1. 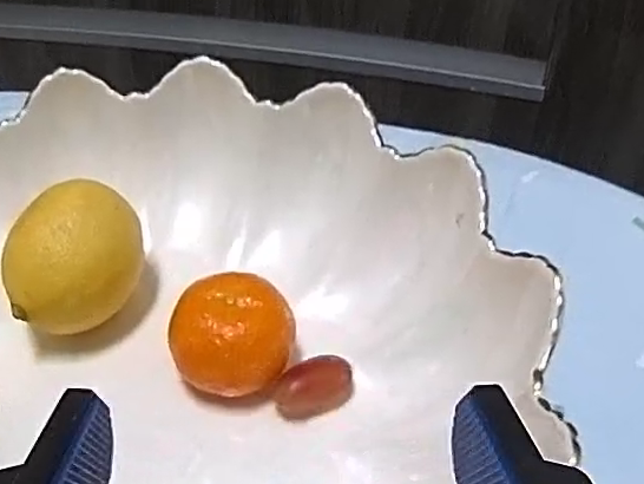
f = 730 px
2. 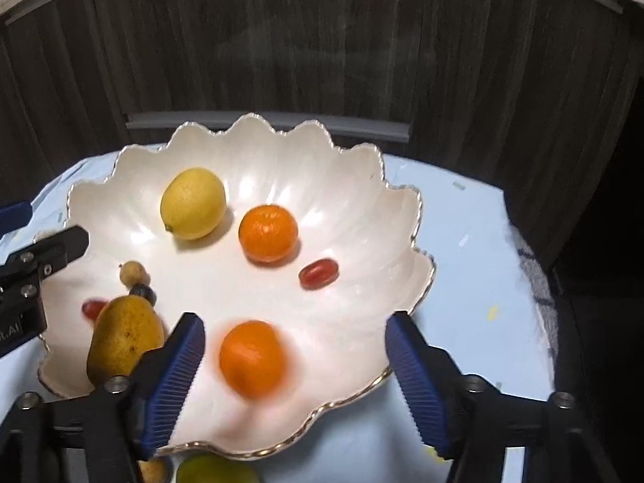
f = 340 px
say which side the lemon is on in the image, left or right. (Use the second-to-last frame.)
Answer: Left
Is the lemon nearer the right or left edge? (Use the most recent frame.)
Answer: Left
